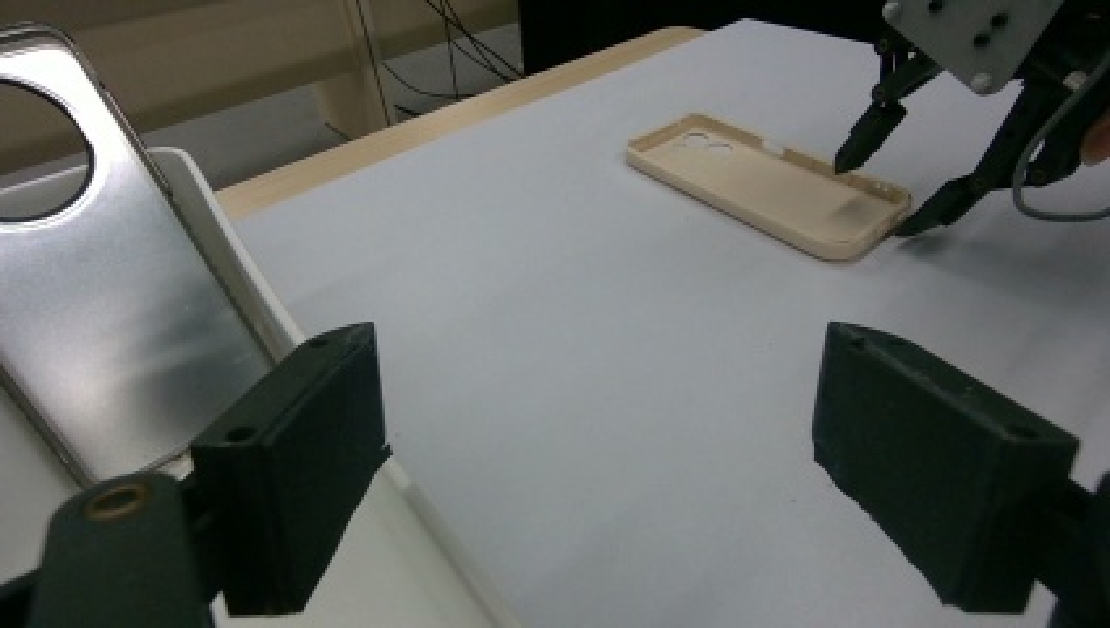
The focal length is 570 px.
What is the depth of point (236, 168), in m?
1.925
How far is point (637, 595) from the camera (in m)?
0.182
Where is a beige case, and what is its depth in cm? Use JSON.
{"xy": [831, 213], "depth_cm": 33.5}
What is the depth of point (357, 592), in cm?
18.7
